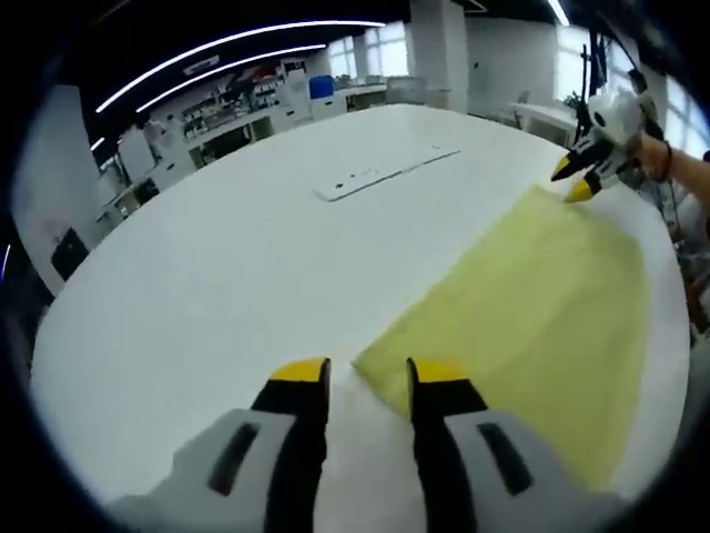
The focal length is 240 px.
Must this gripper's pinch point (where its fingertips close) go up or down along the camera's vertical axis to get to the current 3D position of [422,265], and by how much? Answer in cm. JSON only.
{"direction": "up", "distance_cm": 4.9}

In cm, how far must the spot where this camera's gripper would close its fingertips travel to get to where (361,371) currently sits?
3.1

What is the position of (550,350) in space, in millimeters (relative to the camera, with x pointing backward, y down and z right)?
(-126, 64, 139)

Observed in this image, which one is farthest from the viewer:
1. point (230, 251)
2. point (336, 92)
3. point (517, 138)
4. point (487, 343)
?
point (336, 92)

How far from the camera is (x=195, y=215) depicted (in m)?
0.356

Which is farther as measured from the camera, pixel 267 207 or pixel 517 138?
pixel 517 138

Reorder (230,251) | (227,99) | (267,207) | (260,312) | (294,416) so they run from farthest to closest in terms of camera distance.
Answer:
(227,99) > (267,207) > (230,251) > (260,312) > (294,416)

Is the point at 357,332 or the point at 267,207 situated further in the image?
the point at 267,207

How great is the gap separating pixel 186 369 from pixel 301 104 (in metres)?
2.278

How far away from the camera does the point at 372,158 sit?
404 mm

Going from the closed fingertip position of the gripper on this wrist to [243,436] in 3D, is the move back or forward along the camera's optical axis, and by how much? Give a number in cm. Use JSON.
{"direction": "back", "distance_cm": 7.4}

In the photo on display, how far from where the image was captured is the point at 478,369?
0.132 m

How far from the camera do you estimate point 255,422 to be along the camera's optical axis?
0.058 meters

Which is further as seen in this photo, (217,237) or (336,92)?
(336,92)

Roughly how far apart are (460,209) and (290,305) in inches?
8.72

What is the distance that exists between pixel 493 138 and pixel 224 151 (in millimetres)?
3011

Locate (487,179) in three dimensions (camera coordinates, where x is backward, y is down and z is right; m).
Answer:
(-0.321, -0.135, 0.194)

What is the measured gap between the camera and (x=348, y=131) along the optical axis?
579mm

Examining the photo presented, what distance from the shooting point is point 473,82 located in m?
3.194

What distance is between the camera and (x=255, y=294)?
206mm

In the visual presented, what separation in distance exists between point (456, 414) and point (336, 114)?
2.463 m

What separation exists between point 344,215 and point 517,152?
0.446m

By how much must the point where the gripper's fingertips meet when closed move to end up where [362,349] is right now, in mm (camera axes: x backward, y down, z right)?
(-35, 10, 0)

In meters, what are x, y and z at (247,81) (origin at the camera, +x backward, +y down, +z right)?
(-3.729, -4.283, -2.761)

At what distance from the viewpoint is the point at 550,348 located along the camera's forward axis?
0.418 ft

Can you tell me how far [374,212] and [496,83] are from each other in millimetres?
4826

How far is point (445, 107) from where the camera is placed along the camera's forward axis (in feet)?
10.022
